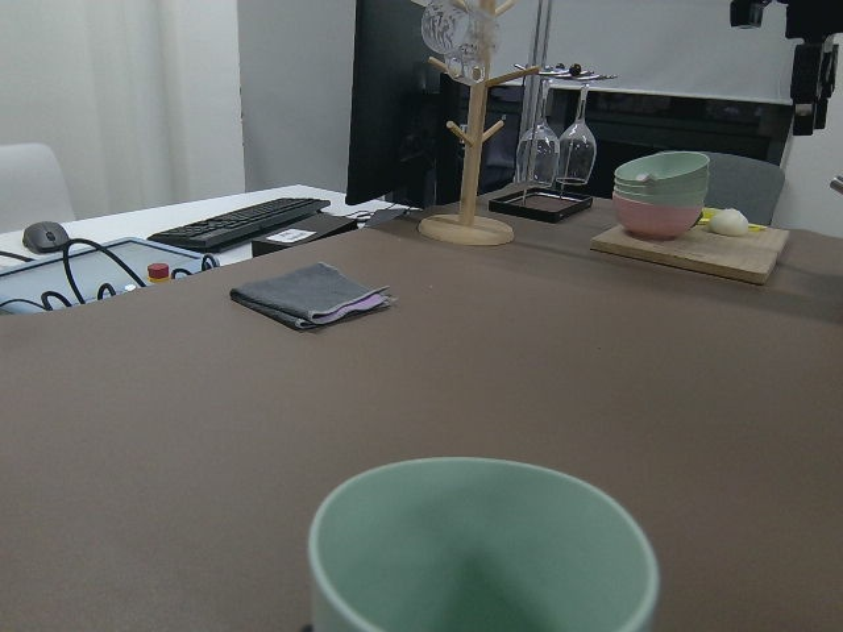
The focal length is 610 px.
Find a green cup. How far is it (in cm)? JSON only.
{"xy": [431, 545], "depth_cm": 17.4}
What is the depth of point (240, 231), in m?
1.18
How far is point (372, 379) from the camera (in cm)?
49.2
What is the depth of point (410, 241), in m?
0.89
